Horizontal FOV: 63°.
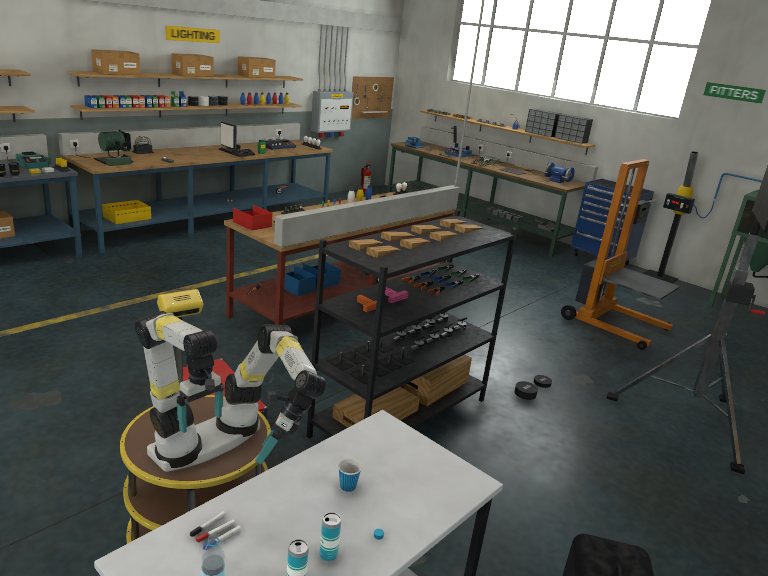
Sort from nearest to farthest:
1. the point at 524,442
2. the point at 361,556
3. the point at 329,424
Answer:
1. the point at 361,556
2. the point at 329,424
3. the point at 524,442

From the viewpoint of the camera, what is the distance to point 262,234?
192.72 inches

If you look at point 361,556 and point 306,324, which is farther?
point 306,324

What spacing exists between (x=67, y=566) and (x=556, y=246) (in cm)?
688.9

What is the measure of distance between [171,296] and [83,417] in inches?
84.82

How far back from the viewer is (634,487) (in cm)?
389.9

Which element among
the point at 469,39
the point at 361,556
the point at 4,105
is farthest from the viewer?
the point at 469,39

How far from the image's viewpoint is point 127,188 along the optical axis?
7264 mm

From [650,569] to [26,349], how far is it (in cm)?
435.5

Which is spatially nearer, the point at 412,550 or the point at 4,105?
the point at 412,550

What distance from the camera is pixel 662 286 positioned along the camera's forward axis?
231.27 inches

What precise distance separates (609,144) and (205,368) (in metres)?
7.20

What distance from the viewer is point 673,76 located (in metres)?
7.32

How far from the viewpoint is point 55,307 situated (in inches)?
208.50

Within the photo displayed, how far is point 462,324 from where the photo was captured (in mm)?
4436

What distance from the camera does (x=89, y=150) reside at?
6.71m

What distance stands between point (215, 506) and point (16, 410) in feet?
8.54

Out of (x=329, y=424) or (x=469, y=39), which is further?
(x=469, y=39)

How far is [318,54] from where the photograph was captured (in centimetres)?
864.1

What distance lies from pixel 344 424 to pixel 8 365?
247.9cm

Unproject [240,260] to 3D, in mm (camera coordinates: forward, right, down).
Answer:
(6722, -1543, -296)

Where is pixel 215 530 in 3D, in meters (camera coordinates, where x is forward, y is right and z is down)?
(1.949, -0.526, 0.756)

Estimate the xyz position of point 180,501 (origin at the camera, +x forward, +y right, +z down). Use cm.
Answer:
(247.3, -80.5, 84.5)
